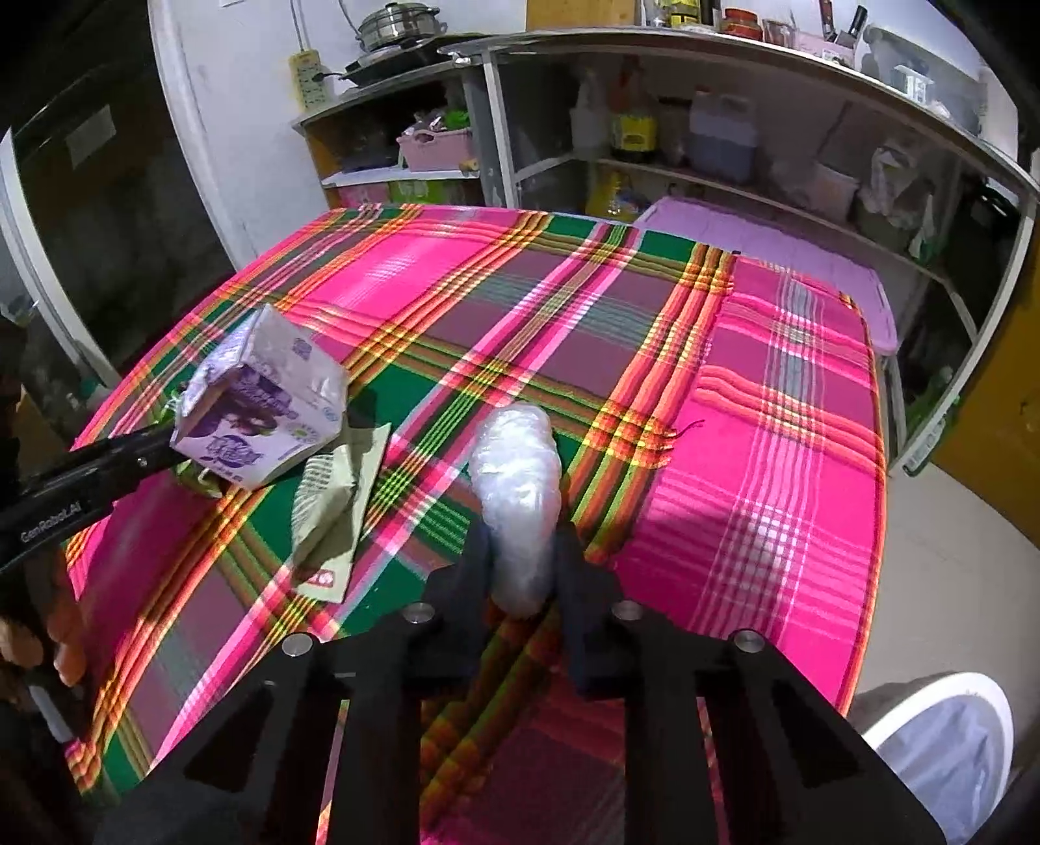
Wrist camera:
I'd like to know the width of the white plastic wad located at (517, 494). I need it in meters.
I'd put it at 0.024 m.
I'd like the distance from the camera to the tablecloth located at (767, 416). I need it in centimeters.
Somewhere near 15.0 cm.
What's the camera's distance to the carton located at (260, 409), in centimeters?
Somewhere near 13.0 cm.
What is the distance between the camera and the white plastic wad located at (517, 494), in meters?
Looks like 0.118 m.
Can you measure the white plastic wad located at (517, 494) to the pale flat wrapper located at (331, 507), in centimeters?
Somewhere around 7.3 cm.
